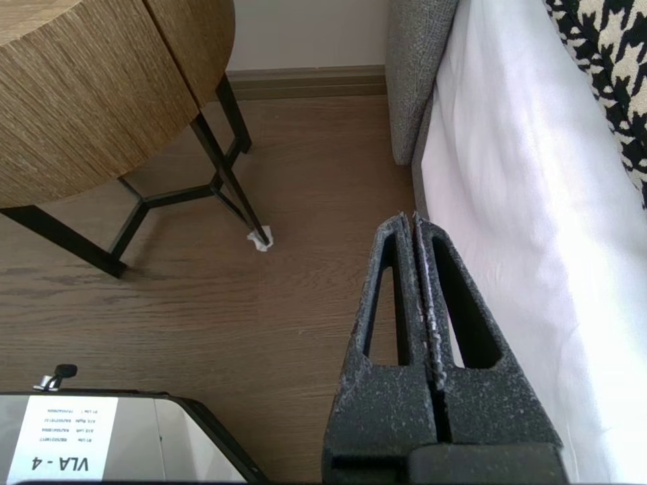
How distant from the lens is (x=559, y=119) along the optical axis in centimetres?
29.9

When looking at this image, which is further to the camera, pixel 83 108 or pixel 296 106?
pixel 296 106

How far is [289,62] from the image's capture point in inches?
40.67

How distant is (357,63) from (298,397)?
0.757 metres

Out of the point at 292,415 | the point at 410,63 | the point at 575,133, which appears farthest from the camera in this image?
the point at 292,415

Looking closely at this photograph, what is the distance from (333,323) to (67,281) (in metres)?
0.551

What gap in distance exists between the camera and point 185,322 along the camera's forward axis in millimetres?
876

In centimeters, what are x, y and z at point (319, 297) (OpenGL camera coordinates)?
(-0.3, -10.8, -85.7)

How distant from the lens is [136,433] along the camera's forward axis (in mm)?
573

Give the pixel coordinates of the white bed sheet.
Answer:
(526,203)

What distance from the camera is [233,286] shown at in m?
0.887

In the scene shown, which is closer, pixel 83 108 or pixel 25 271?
pixel 83 108

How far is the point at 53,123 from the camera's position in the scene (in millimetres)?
383

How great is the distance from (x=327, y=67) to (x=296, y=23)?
5.62 inches

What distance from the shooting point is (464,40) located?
1.440 ft

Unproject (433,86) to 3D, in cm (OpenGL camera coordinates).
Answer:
(16.0, 22.5, -61.5)

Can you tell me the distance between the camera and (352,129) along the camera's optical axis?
1004 mm

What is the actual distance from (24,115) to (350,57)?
31.10 inches
